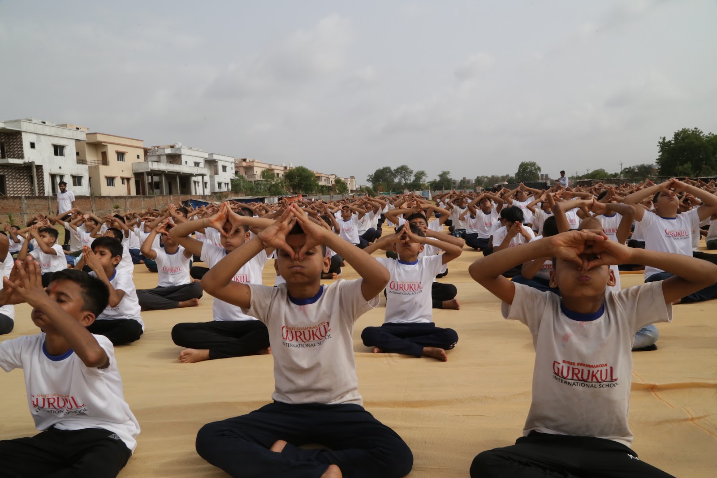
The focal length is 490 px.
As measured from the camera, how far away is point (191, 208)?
15.7m

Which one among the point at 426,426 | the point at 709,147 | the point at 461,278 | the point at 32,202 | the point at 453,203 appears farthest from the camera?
the point at 709,147

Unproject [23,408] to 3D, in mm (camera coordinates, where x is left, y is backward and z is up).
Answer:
(2533, -3697, -1283)

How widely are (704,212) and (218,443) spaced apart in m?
6.41

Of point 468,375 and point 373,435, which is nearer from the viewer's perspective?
point 373,435

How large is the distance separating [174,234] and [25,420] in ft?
5.61

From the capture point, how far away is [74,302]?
112 inches

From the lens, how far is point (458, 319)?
6.30m

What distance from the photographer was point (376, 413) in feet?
11.4

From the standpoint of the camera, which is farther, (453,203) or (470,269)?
(453,203)

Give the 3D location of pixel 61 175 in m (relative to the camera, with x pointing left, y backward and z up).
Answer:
(22.16, -36.44, 4.75)

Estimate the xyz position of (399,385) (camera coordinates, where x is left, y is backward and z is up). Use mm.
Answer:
(-339, -3992, -1202)

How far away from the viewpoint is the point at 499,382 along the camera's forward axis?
399 centimetres

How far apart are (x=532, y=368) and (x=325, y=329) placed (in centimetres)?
227

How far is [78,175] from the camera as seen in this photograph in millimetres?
38219

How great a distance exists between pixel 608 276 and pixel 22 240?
12249mm

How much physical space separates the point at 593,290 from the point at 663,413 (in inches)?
62.6

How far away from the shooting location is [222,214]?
139 inches

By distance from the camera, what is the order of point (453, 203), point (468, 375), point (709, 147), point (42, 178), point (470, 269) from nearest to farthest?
point (470, 269)
point (468, 375)
point (453, 203)
point (42, 178)
point (709, 147)

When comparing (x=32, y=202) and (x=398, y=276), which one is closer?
(x=398, y=276)

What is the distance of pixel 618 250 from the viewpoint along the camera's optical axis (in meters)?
2.29

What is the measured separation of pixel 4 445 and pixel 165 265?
5.40 m

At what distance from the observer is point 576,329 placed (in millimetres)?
2518
